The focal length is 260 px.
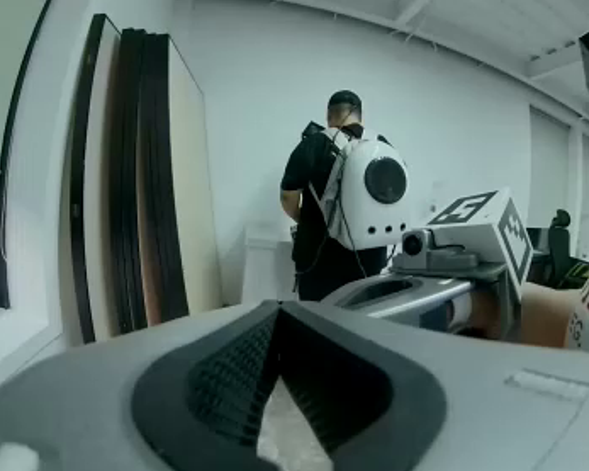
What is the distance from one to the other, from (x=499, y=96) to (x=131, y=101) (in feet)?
11.681

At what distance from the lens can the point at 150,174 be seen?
95.4cm

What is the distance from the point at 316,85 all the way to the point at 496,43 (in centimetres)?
212.3

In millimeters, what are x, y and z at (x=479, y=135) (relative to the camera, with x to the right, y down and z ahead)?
(1980, -956, 2265)

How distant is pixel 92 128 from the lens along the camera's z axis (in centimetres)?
79.9

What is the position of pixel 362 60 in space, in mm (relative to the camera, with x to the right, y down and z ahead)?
(636, -1508, 1890)

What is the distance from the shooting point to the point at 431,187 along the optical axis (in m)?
2.206

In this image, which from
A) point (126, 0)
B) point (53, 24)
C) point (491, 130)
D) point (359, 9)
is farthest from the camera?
point (491, 130)

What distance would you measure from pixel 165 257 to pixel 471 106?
3.030 m

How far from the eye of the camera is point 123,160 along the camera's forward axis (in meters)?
0.918

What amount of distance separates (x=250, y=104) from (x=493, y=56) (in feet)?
9.040

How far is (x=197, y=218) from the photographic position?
1.425 metres

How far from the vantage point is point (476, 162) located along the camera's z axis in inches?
90.26

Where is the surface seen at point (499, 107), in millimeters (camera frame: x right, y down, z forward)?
(2404, -1317, 2285)

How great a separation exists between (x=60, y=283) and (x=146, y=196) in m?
0.574

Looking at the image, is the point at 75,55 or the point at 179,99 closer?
the point at 75,55

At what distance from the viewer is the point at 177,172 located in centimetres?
107.2

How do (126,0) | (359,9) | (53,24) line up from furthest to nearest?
1. (359,9)
2. (126,0)
3. (53,24)

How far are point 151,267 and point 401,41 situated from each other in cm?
273.9

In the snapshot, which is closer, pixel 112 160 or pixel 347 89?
pixel 112 160

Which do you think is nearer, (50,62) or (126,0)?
(50,62)

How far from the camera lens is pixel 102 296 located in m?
0.994

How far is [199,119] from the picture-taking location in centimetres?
151.2
